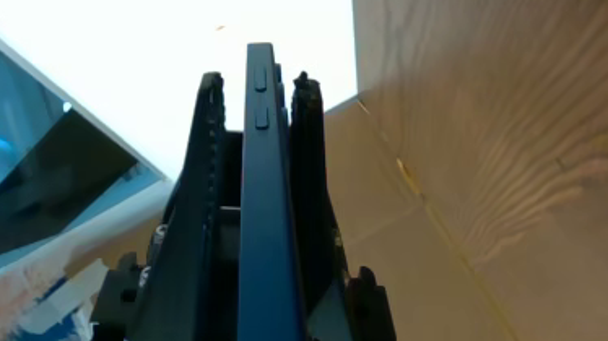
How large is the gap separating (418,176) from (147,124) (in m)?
0.410

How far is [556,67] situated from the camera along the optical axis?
13.89 inches

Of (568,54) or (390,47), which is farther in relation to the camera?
(390,47)

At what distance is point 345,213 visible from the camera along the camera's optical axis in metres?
0.875

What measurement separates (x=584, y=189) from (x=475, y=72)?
0.434 ft

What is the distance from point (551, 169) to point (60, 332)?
0.788 metres

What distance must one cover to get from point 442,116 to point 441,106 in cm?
1.4

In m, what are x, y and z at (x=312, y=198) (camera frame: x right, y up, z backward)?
(0.002, -0.007, -0.130)

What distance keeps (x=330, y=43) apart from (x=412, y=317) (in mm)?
432

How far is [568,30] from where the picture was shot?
324mm

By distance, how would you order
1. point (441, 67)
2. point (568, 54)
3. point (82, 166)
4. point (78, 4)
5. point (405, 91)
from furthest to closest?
1. point (82, 166)
2. point (405, 91)
3. point (441, 67)
4. point (78, 4)
5. point (568, 54)

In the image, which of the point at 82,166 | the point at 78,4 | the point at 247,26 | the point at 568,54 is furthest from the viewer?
the point at 82,166

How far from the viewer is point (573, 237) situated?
452 mm

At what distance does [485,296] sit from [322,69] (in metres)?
0.424

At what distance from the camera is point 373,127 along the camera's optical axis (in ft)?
2.984

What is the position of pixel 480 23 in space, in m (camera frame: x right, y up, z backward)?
(0.132, 0.111, -0.415)

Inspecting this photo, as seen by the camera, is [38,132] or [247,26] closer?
[247,26]

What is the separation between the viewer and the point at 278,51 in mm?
693

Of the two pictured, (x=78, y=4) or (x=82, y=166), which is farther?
(x=82, y=166)

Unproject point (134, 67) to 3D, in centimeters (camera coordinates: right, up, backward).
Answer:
(-18.9, 11.5, -57.9)

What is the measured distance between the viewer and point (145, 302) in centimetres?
13.9

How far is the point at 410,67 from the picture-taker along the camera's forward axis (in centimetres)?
61.1

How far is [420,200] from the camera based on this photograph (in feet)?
2.854
